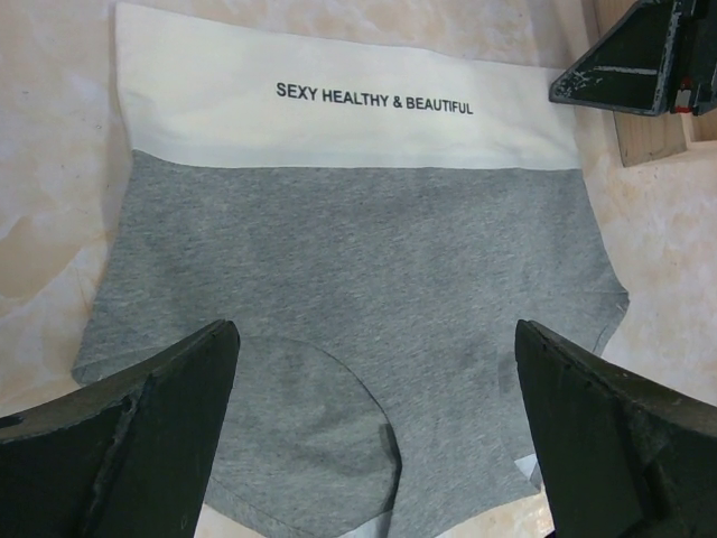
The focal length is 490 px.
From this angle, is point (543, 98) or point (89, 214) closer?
point (89, 214)

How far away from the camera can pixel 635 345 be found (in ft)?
1.209

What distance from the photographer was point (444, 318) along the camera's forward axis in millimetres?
290

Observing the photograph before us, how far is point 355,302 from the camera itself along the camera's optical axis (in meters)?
0.265

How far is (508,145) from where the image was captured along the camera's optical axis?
32.2 centimetres

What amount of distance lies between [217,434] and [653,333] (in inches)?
14.54

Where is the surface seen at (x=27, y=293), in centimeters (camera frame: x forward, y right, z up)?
(20.0, -13.5, -1.0)

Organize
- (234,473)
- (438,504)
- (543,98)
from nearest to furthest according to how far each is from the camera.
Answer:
(234,473) < (438,504) < (543,98)

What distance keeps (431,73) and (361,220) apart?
0.108 meters

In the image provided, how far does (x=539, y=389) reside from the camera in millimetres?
124

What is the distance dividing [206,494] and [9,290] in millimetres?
122

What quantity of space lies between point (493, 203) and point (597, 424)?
0.237m

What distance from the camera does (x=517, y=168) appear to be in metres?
0.324

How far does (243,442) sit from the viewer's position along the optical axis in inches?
9.22

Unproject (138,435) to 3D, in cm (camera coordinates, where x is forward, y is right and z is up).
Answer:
(8.9, -4.0, -3.0)

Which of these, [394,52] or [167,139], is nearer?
[167,139]

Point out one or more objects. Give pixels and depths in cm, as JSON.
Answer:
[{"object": "white lettered waistband", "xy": [340, 101], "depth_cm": 26.9}]

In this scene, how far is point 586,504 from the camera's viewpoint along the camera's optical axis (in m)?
0.096
